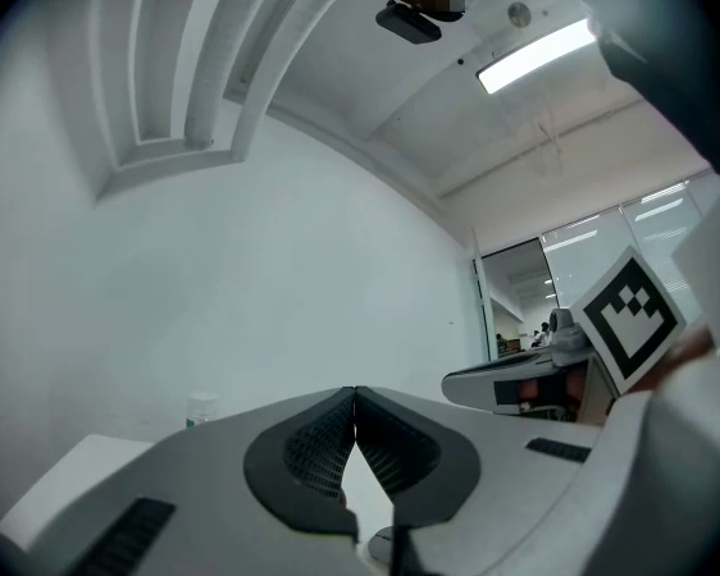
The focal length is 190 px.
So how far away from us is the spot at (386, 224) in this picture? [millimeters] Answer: Somewhere near 1371 mm.
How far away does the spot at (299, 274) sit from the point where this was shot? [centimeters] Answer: 81.8 cm or so.
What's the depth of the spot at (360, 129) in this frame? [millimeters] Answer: Around 1805 mm.
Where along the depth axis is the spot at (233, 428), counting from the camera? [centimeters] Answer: Roughly 5.7 cm from the viewpoint.
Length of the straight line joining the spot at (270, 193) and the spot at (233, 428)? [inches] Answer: Straight line: 39.0 in.
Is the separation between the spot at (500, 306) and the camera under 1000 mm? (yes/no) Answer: no
